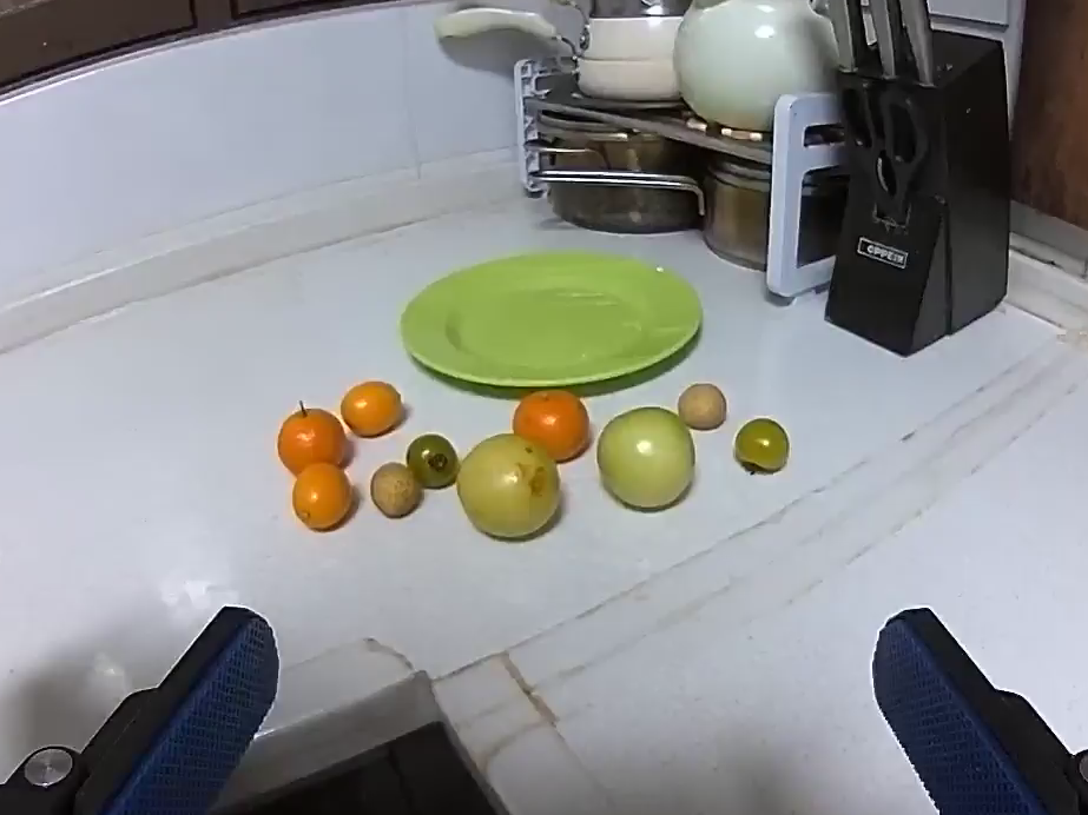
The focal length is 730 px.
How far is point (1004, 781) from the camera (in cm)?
6.5
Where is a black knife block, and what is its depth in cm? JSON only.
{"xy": [922, 263], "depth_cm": 46.1}
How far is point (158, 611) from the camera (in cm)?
30.7
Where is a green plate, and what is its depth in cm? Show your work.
Location: (555, 316)
Opposite edges: (401, 320), (700, 320)
Size in pixels = 700 - 401 = 299 px
Real size: about 22.0 cm
Depth = focal length * real size / size in pixels = 730 * 22.0 / 299 = 53.7 cm
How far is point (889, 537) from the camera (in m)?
0.337
